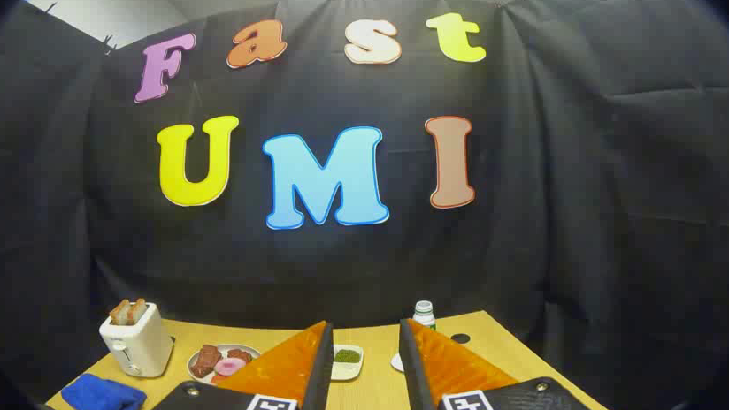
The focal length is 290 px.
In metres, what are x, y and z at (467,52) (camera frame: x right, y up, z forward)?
(0.373, 0.640, 0.873)

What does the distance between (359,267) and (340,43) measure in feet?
2.764

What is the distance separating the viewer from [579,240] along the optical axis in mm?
718

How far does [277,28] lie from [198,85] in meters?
0.364

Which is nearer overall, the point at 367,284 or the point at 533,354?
the point at 533,354

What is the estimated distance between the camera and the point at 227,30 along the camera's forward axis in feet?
2.687

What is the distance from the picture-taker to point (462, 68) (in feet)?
2.840

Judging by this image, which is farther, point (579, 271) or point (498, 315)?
point (498, 315)

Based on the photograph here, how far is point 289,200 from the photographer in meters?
0.821

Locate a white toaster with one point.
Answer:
(135, 341)

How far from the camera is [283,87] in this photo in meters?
0.828

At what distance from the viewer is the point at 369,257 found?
2.745 ft

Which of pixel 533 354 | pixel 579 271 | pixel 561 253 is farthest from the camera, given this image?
pixel 561 253

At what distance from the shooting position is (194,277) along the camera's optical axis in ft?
2.644

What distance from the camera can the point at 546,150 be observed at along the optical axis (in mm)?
844

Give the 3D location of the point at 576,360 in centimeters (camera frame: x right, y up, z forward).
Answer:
(67.5, -56.2, 60.1)

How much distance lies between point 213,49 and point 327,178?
2.384 feet

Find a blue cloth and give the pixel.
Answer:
(103,399)

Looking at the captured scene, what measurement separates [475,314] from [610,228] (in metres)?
0.529
